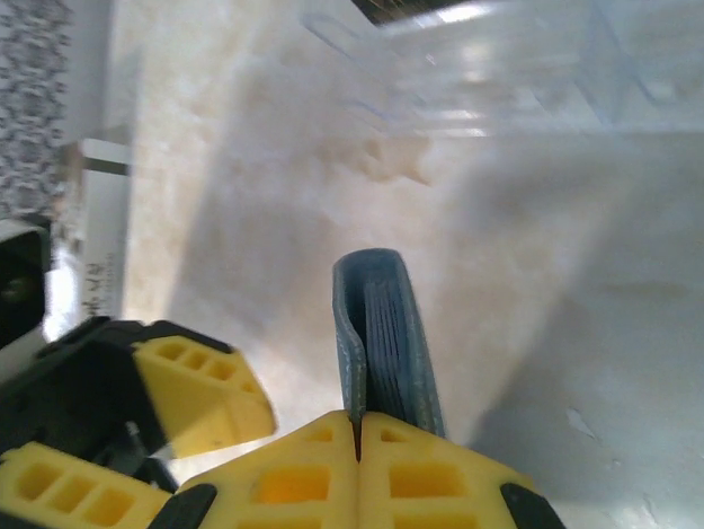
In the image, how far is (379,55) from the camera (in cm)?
21.1

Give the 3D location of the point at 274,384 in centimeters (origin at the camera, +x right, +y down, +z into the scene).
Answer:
(-4.7, 7.2, 26.7)

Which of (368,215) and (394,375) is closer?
(394,375)

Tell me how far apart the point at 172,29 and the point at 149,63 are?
0.197 feet

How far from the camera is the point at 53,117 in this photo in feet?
1.90

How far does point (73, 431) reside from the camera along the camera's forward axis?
0.17 meters

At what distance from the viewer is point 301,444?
7.6 cm

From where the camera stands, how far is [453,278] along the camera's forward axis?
17.8 cm

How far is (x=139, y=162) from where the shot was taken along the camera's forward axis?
0.46 metres

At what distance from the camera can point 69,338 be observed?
18.6 centimetres

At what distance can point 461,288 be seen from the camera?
0.574ft

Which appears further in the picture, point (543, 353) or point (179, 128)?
point (179, 128)

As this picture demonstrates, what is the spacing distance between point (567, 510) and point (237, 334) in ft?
0.72

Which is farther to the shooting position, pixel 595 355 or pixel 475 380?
pixel 475 380

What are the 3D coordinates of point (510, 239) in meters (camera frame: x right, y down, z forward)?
(0.058, -0.009, 0.161)

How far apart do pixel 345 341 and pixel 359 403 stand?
13 mm

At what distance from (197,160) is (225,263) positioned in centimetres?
9.7

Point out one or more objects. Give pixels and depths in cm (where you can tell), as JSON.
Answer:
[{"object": "pale marbled desk", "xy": [273, 162], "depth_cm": 27.6}, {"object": "card holder", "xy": [381, 328], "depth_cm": 10.0}, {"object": "clear plastic sheet", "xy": [522, 62]}]
